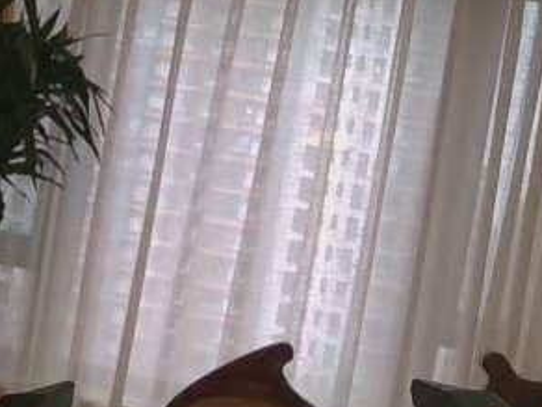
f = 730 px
How far does the camera sit from the spot at 539,188? A rough figure will do.
~259 cm
Estimate depth: the spot at 277,84. A rough figure will do.
~261 cm
The spot at 99,78 — depth? A rough figure will do.
~261 cm
Is the spot at 409,203 less than 400 cm away from where the picture was taken? Write 1 for yes and 0 for no.
1
How far is the spot at 99,78 located from the spot at 539,188? A rough figure will do.
~159 cm
Depth to the spot at 431,6, please. A rough figure will do.
~263 cm
Tell me the distance between the spot at 307,378 and the spot at 409,203. A rough figure will do.
~70 cm
The spot at 277,84 is how far from the spot at 431,6? A rough figure will do.
~60 cm
